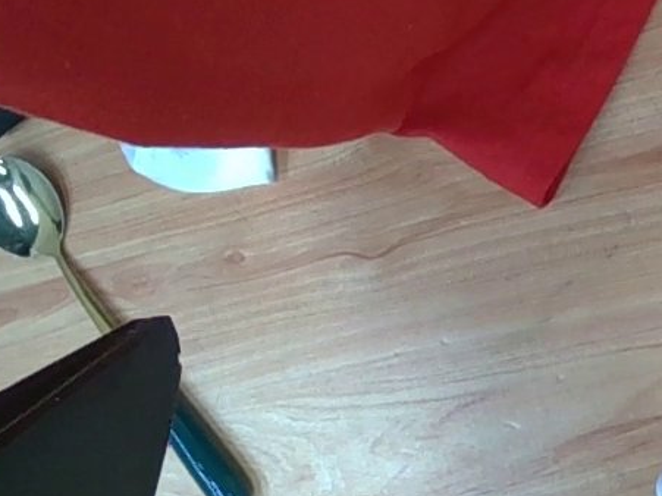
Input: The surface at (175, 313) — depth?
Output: 40.3 cm
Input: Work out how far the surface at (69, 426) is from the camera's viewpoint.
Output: 11.2 cm
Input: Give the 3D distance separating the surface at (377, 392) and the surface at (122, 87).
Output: 21.3 cm
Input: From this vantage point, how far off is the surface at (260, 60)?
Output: 21.2 cm
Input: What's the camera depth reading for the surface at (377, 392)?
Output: 36.8 cm
